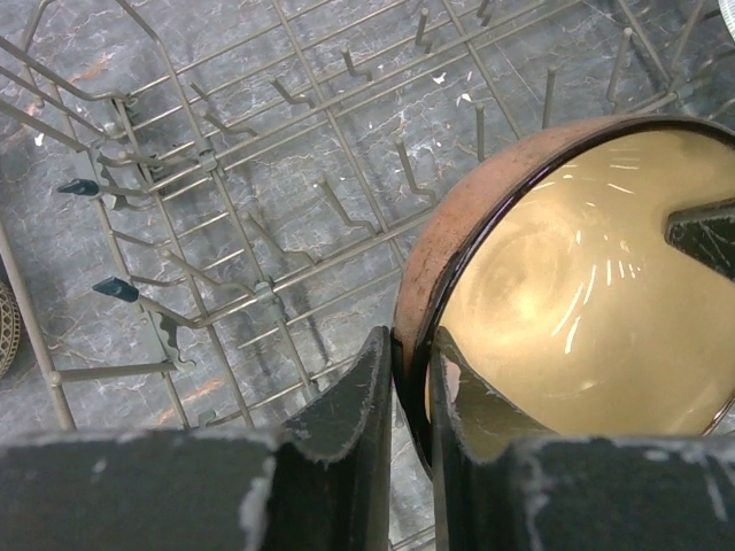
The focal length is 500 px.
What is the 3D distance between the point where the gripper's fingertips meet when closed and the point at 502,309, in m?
0.053

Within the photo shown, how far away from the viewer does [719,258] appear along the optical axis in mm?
146

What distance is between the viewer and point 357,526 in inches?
2.51

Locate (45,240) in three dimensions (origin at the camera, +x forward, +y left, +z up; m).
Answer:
(0.402, 0.243, 0.027)

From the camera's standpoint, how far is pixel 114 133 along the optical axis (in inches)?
15.74

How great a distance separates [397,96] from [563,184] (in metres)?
0.239

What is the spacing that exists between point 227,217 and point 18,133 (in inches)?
7.23

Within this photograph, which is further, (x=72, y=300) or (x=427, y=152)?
(x=72, y=300)

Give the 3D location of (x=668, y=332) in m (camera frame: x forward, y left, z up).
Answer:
(0.173, -0.112, -0.021)

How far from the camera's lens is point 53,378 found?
21.2 centimetres

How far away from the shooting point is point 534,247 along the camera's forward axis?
180mm

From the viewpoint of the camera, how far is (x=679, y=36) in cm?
35.0

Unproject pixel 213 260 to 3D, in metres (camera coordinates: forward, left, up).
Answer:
(0.381, 0.113, 0.011)

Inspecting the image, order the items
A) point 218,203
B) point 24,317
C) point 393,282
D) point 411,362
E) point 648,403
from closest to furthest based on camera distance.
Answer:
point 411,362, point 648,403, point 24,317, point 393,282, point 218,203

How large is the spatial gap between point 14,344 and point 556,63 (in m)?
0.433

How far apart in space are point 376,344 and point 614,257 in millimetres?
107

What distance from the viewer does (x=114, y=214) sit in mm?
397

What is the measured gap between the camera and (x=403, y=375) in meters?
0.125

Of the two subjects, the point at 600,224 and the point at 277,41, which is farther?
the point at 277,41

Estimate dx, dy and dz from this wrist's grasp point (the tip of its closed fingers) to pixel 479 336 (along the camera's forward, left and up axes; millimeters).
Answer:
(35, -29, -4)

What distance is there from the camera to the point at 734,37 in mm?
252

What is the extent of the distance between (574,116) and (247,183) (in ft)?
0.820

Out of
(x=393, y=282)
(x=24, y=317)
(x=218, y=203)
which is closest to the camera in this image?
(x=24, y=317)

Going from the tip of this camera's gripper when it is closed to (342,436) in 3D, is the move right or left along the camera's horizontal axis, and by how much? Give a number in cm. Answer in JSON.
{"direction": "left", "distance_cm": 1.7}

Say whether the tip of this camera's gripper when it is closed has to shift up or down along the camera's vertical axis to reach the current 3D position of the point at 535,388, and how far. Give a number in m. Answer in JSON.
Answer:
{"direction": "down", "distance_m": 0.024}

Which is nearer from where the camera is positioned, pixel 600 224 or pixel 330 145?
pixel 600 224

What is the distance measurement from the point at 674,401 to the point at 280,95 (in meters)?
0.336
